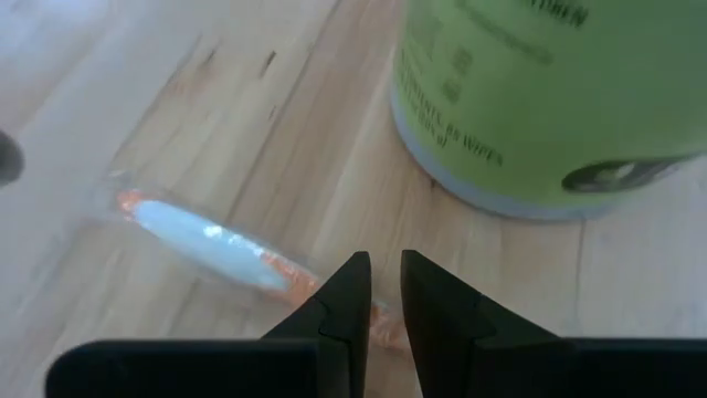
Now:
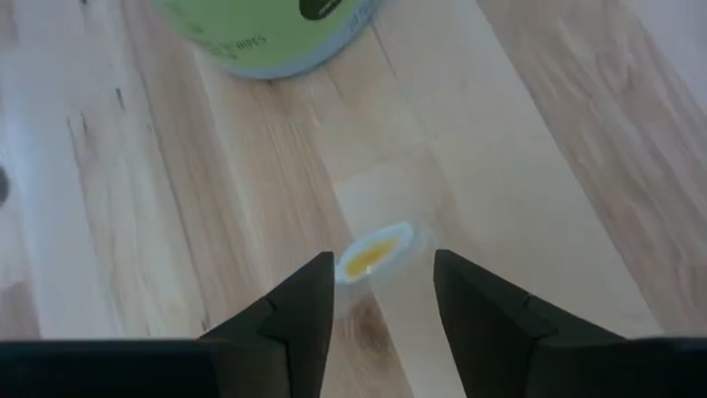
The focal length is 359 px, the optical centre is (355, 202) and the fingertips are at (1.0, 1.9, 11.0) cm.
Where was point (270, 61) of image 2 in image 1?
[468, 175]
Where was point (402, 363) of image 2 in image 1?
out of view
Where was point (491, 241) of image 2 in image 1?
out of view
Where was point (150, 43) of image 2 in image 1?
[344, 43]
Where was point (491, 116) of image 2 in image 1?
out of view
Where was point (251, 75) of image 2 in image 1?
[421, 162]
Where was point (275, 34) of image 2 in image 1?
[515, 167]
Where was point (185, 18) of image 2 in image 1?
[455, 75]
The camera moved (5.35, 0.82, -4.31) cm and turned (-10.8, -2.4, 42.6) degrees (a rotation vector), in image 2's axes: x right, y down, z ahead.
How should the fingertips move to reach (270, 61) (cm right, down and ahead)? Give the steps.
In image 1: (468, 175)
Lens distortion: small
Without the rotation = (468, 175) rotated by (10.8, 2.4, -42.6) degrees = (413, 30)
Parallax in x = 413 - 270 = 143 px
Pixels from centre = 413 - 355 = 58 px
Depth = (focal length * move right - pixels from centre * move ahead) / parallax = (359 * 5.35 - 58 * (-4.31)) / 143 = (1920.65 - (-249.98)) / 143 = 2170.63 / 143 = 15.2 cm
Right of the camera = (x - centre x) * depth / focal length = (270 - 355) * 15.2 / 359 = -3.6 cm
Down from the camera = (y - centre y) * depth / focal length = (61 - 202) * 15.2 / 359 = -6.0 cm
From the fingertips = (right, down, depth) - fingertips = (-3.6, -6.0, 15.2) - (1.0, 1.9, 11.0) = (-4.6, -7.9, 4.2) cm
Is that point where the fingertips would close? no
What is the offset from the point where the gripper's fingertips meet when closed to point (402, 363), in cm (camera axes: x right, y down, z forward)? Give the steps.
In image 1: out of view, so can't triangulate
Depth: about 13.8 cm
Right of the camera = (x - centre x) * depth / focal length = (402 - 355) * 13.8 / 359 = 1.8 cm
Down from the camera = (y - centre y) * depth / focal length = (363 - 202) * 13.8 / 359 = 6.2 cm
From the fingertips = (right, down, depth) - fingertips = (1.8, 6.2, 13.8) - (1.0, 1.9, 11.0) = (0.8, 4.3, 2.8) cm
Is that point where the fingertips would close? no
